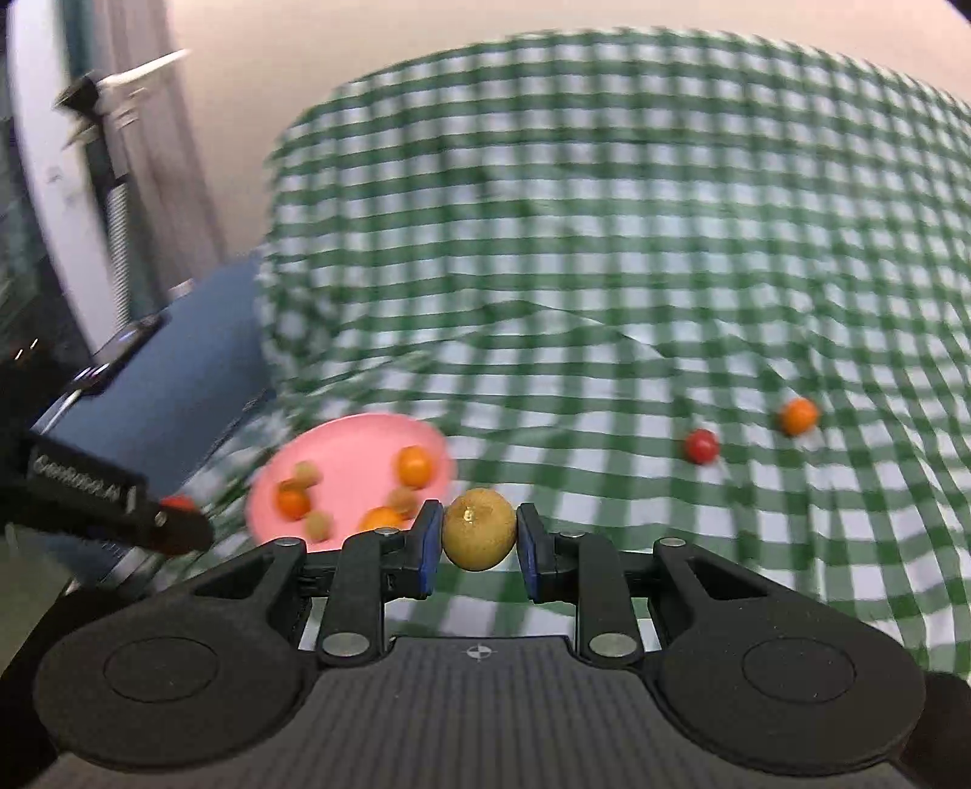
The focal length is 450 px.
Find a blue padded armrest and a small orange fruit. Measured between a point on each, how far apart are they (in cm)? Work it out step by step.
Blue padded armrest: pixel (197, 374), depth ~ 43.6 cm
Small orange fruit: pixel (412, 464), depth ~ 40.0 cm
Gap across the image ~ 27.1 cm
Depth gap = 43.6 - 40.0 = 3.6 cm
Total distance = sqrt(gap across the image**2 + depth gap**2) = sqrt(27.1**2 + 3.6**2) = 27.3 cm
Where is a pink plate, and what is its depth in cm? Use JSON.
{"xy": [352, 450], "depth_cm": 45.9}
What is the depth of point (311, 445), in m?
0.458
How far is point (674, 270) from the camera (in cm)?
56.8
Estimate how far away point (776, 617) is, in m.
0.055
